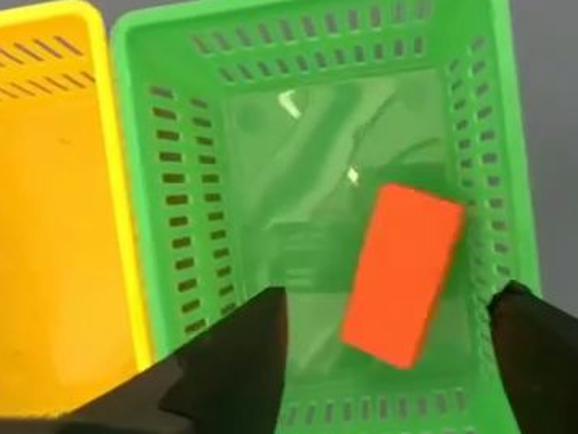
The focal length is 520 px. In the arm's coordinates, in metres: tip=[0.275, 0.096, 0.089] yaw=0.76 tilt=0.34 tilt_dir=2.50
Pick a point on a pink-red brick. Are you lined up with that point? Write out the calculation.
Pink-red brick: pixel (403, 272)
Where the gripper would land: (383, 276)
Gap right in the image ≈ 0.008 m
Gap up in the image ≈ 0.001 m
Image right, in the arm's axes = (cos(yaw), sin(yaw)) = (cos(0.76), sin(0.76)) = (0.725, 0.689)
Image up, in the arm's axes = (-sin(yaw), cos(yaw)) = (-0.689, 0.725)
Move = gap right · image right + gap up · image up = 0.008 · (0.725, 0.689) + 0.001 · (-0.689, 0.725) = (0.005, 0.006) m
Goal = tip + move = (0.275, 0.096) + (0.005, 0.006) = (0.280, 0.102) m
Length of the move = √(0.005² + 0.006²) = 0.008 m
Lined up (within 0.02 m)? 0.008 < 0.02, so yes
